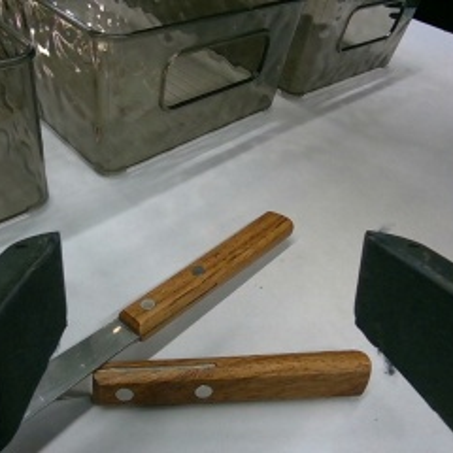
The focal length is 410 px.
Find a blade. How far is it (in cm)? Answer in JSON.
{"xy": [85, 355], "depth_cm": 14.0}
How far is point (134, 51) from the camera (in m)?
0.180
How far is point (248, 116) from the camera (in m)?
0.283
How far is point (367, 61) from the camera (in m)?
0.346
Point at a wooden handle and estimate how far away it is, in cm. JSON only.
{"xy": [168, 299], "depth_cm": 15.7}
